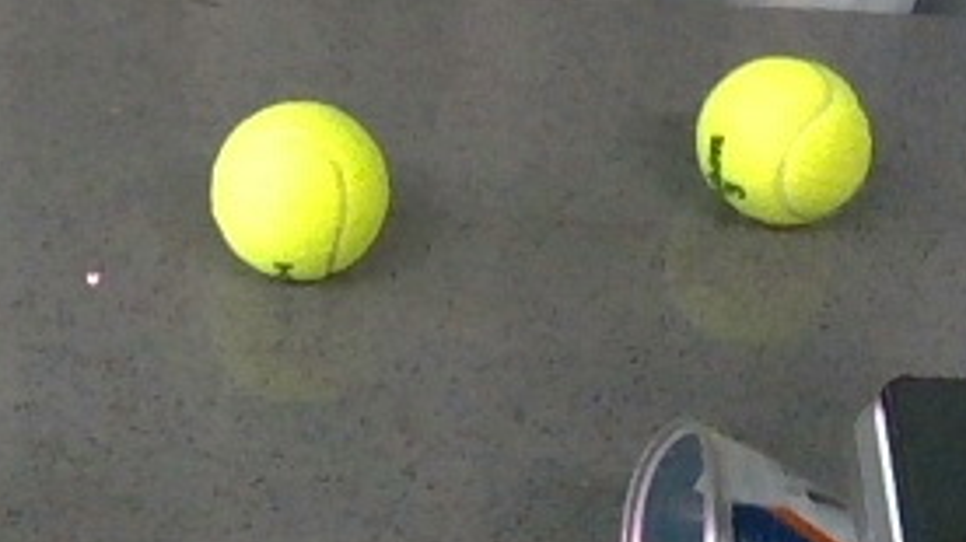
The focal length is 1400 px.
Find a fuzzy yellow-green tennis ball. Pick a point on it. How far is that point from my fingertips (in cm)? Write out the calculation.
Where the fingertips would meet: at (415, 363), depth ≈ 10.2 cm
Fuzzy yellow-green tennis ball: at (299, 187), depth ≈ 50.9 cm
Ahead = object depth - fingertip depth = 50.9 - 10.2 = 40.7 cm
Right of the fingertips ≈ -0.7 cm
Down from the fingertips ≈ 2.1 cm
Distance = √(ahead² + right² + down²) = √(40.7² + (-0.7)² + 2.1²) = 40.8 cm
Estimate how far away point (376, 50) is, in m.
0.692
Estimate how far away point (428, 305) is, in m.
0.529
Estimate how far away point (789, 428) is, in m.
0.484
